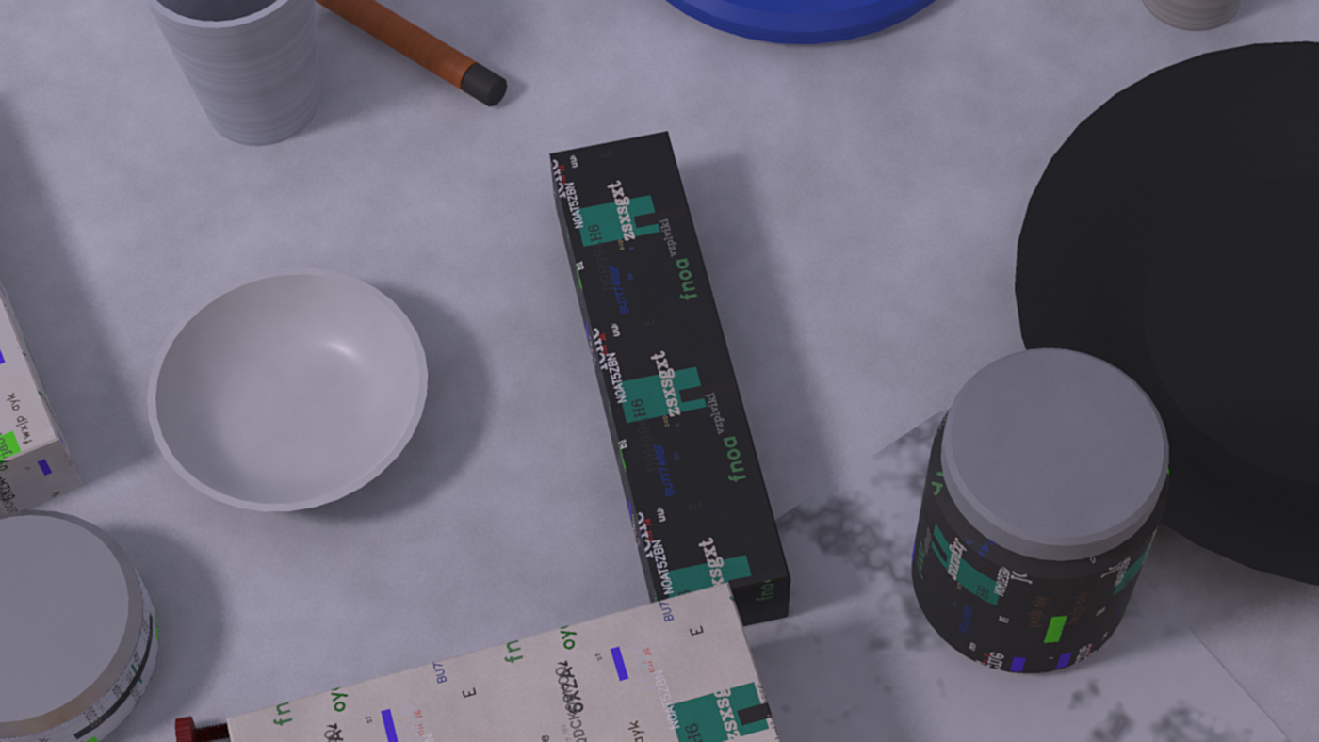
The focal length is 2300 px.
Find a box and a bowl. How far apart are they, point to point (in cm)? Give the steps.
Box: pixel (667, 378), depth ≈ 82.9 cm
Bowl: pixel (287, 389), depth ≈ 86.5 cm
Offset in the image plane ≈ 14.3 cm
Depth offset = 86.5 - 82.9 = 3.6 cm
Distance = sqrt(offset in the image plane^2 + depth offset^2) = sqrt(14.3^2 + 3.6^2) = 14.7 cm
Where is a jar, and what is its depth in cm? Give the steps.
Position in the image: (1038, 509)
Opposite edges: (928, 468), (1147, 552)
Size in the image = sqrt((1147 - 928)^2 + (552 - 468)^2) = 235 px
True size ≈ 7.5 cm
Distance from the camera = focal length * true size / size in the image = 2300 * 7.5 / 235 = 73.4 cm
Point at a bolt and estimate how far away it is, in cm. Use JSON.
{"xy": [199, 734], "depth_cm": 79.2}
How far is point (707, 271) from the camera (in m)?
0.893
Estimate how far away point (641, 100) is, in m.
0.934
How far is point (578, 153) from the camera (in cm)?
87.9
